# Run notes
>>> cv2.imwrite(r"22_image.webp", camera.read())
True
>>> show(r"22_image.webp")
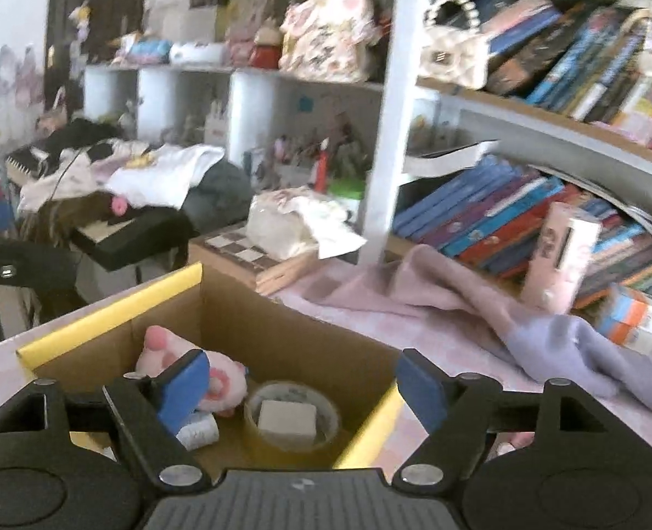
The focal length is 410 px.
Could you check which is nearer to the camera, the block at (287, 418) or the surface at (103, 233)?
the block at (287, 418)
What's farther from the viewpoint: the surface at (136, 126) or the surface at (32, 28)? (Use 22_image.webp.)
the surface at (32, 28)
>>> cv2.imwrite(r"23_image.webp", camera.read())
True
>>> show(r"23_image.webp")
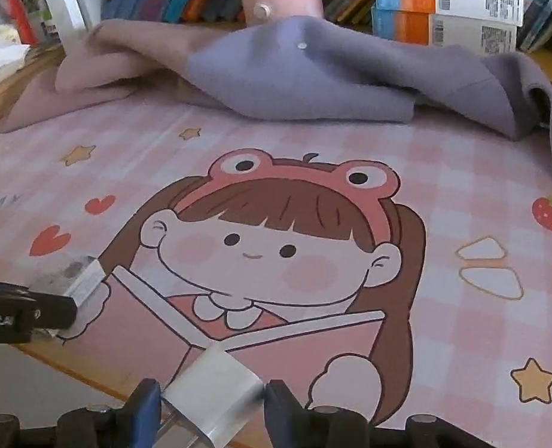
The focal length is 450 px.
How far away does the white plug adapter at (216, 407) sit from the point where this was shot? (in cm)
around 12.7 cm
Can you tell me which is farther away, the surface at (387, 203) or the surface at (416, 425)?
the surface at (387, 203)
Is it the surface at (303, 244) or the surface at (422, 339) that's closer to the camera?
the surface at (422, 339)
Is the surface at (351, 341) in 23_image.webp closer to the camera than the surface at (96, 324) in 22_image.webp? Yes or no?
yes
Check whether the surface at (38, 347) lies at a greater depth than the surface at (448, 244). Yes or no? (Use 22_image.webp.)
no
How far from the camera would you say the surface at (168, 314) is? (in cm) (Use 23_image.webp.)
around 23.5 cm
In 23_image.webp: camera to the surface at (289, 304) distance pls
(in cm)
around 23.4 cm
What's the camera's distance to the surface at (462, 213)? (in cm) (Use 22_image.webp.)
around 66.9 cm
